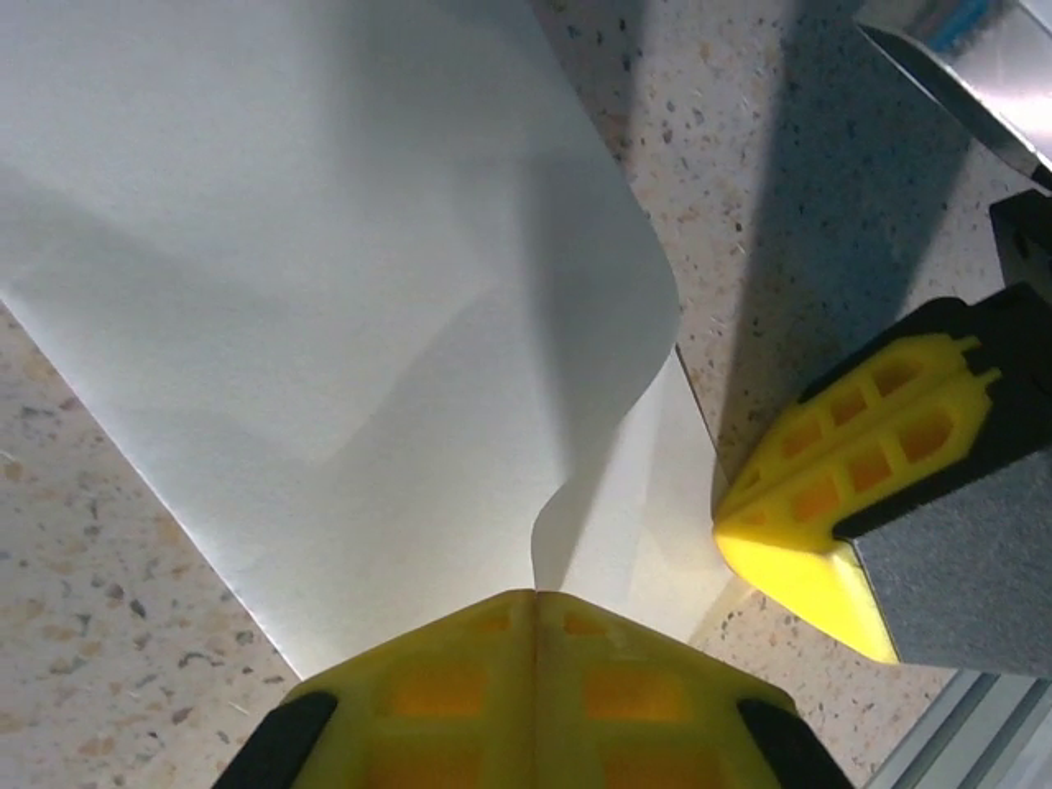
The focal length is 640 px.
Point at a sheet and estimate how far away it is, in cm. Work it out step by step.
Pixel: (331, 280)
Opposite edges: (30, 337), (674, 337)
Span in the image = 674 - 30 = 644 px
Physical span ≈ 11.2 cm
Distance from the camera = focal length · physical span / span in the image = 640 · 11.2 / 644 = 11.1 cm
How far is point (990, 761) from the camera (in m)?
0.225
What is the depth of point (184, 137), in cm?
9.1
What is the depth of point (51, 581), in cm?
8.8
